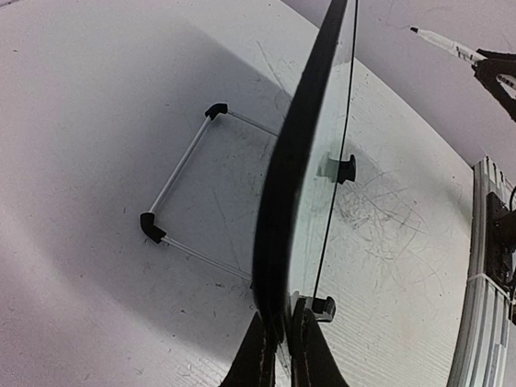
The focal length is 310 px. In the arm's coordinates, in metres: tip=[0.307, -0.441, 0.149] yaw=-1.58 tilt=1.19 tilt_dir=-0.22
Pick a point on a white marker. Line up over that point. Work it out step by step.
White marker: pixel (463, 51)
Where the gripper would land: (195, 346)
Error right in the image ≈ 0.117 m
Error up in the image ≈ 0.171 m
Image right, in the arm's axes = (cos(yaw), sin(yaw)) = (cos(-1.58), sin(-1.58)) = (-0.009, -1.000)
Image up, in the arm's axes = (-sin(yaw), cos(yaw)) = (1.000, -0.009)
Move = error right × image right + error up × image up = 0.117 × (-0.009, -1.000) + 0.171 × (1.000, -0.009) = (0.170, -0.119) m
Goal = tip + move = (0.307, -0.441) + (0.170, -0.119) = (0.477, -0.560) m
Length of the move = √(0.170² + (-0.119)²) = 0.208 m
Lined up already (within 0.02 m)? 0.208 ≥ 0.02, so no
